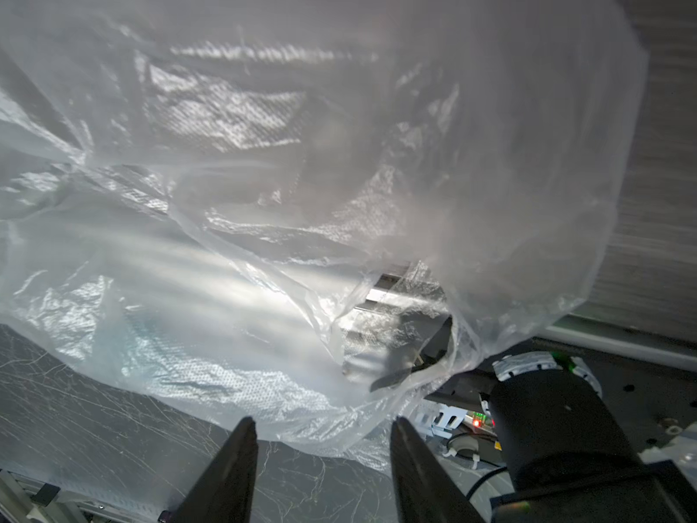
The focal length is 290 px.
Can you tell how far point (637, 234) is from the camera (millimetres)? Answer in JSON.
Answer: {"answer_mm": 164}
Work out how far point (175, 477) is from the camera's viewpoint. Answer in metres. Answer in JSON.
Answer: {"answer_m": 0.376}
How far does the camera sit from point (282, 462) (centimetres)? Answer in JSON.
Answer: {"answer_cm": 31.8}
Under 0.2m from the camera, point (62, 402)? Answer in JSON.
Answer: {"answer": false}
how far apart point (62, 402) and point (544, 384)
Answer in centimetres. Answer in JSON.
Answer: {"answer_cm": 48.9}
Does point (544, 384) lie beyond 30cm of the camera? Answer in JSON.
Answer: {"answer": false}
